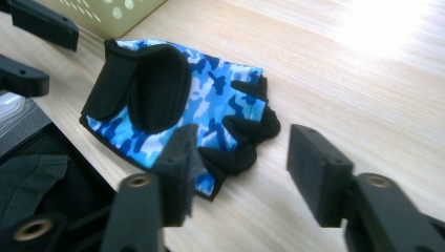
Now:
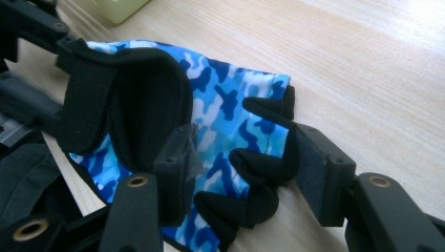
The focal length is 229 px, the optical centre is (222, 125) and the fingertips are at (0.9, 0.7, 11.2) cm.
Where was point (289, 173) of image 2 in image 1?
[265, 133]
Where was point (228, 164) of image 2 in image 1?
[221, 126]
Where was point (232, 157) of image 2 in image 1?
[224, 121]
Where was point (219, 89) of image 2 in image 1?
[211, 74]
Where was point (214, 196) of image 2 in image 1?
[210, 150]
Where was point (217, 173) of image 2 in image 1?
[213, 133]
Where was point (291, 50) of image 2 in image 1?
[264, 51]
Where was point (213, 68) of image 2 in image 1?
[207, 60]
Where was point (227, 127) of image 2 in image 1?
[218, 99]
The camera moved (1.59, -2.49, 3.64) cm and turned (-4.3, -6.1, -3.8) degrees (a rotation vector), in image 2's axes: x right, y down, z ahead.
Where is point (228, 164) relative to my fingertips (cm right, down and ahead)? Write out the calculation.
Same point in image 1: (221, 126)
Lens distortion: small
With the camera's turn undone = (221, 126) rotated by (4.3, 6.1, 3.8) degrees = (246, 109)
Disparity in y = 109 − 164 = -55 px
Pixels from centre = 109 − 125 = -16 px
Depth = (focal length × move down − pixels from centre × move ahead) ÷ disparity = (229 × (-2.49) − (-16) × 3.64) ÷ (-55) = (-570.21 − (-58.24)) ÷ (-55) = -511.97 ÷ (-55) = 9.3 cm
Right of the camera = (x − centre x) × depth ÷ focal length = (228 − 222) × 9.3 ÷ 229 = 0.2 cm
Down from the camera = (y − centre y) × depth ÷ focal length = (164 − 125) × 9.3 ÷ 229 = 1.6 cm
Offset = (right, down, depth) − fingertips = (0.2, 1.6, 9.3) − (0.9, 0.7, 11.2) = (-0.7, 0.9, -1.9) cm
Is that point where the fingertips would close? yes
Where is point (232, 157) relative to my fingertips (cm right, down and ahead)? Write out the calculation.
Same point in image 1: (224, 121)
Lens distortion: small
With the camera's turn undone = (224, 121) rotated by (4.3, 6.1, 3.8) degrees = (249, 105)
Disparity in y = 105 − 157 = -52 px
Pixels from centre = 105 − 125 = -20 px
Depth = (focal length × move down − pixels from centre × move ahead) ÷ disparity = (229 × (-2.49) − (-20) × 3.64) ÷ (-52) = (-570.21 − (-72.8)) ÷ (-52) = -497.41 ÷ (-52) = 9.6 cm
Right of the camera = (x − centre x) × depth ÷ focal length = (232 − 222) × 9.6 ÷ 229 = 0.4 cm
Down from the camera = (y − centre y) × depth ÷ focal length = (157 − 125) × 9.6 ÷ 229 = 1.3 cm
Offset = (right, down, depth) − fingertips = (0.4, 1.3, 9.6) − (0.9, 0.7, 11.2) = (-0.5, 0.6, -1.6) cm
Is that point where the fingertips would close? yes
